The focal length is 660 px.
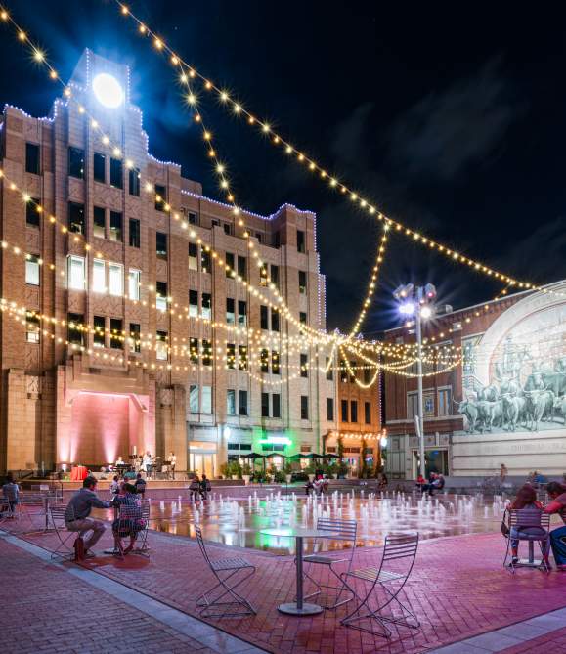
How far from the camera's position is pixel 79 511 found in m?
11.2

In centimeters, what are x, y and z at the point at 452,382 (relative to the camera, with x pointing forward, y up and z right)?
(4275, -359, 1089)

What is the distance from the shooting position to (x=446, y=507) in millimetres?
24906

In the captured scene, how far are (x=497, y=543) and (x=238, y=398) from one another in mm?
33924

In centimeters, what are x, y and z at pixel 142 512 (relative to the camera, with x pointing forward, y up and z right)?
(1216, -340, -258)

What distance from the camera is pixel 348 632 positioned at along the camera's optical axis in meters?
6.77

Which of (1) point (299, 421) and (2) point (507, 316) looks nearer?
(2) point (507, 316)

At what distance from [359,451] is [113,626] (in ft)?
163

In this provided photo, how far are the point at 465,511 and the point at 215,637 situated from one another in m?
17.7

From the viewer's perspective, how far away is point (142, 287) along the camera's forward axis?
41.8 meters

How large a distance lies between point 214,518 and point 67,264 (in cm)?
2363

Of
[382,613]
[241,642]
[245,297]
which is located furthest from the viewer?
[245,297]

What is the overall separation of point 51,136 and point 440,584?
38145 millimetres

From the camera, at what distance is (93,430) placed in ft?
132

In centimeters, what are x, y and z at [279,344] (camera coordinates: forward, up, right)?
(5009, -133, -30)

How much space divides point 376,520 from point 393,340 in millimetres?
30253

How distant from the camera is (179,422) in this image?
42.2m

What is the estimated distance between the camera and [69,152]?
4053cm

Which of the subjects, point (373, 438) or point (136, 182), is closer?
point (136, 182)

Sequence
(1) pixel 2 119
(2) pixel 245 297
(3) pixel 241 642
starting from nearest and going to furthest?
1. (3) pixel 241 642
2. (1) pixel 2 119
3. (2) pixel 245 297

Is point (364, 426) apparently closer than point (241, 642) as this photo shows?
No

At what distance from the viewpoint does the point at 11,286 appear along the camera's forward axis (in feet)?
121

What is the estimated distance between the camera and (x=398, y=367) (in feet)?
154
